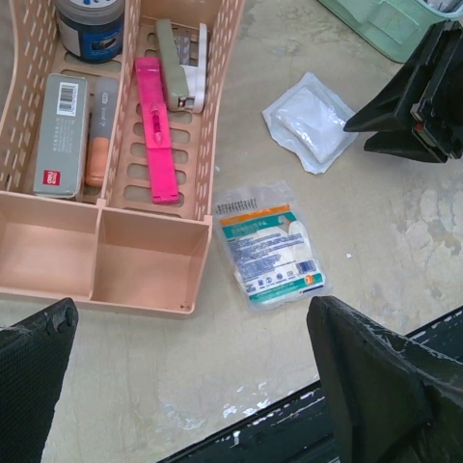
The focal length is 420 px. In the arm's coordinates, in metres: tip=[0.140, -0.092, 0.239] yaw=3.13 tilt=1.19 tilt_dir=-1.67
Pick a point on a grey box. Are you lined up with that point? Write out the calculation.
Grey box: pixel (64, 121)
Where the gripper would land if lowered vertically: (154, 352)
Offset right in the picture: about -0.091 m
Offset up in the picture: about 0.178 m
Picture right, in the arm's axes = (cos(yaw), sin(yaw)) = (cos(3.13), sin(3.13)) = (-1.000, 0.012)
Picture up, in the arm's axes = (-sin(yaw), cos(yaw)) = (-0.012, -1.000)
Move = offset right * picture right + offset up * picture up = -0.091 * (-1.000, 0.012) + 0.178 * (-0.012, -1.000) = (0.089, -0.179) m
Goal = tip + move = (0.140, -0.092) + (0.089, -0.179) = (0.229, -0.271) m
Length of the move = sqrt(0.089^2 + (-0.179)^2) = 0.200 m
Lined up (within 0.02 m)? 0.200 >= 0.02, so no
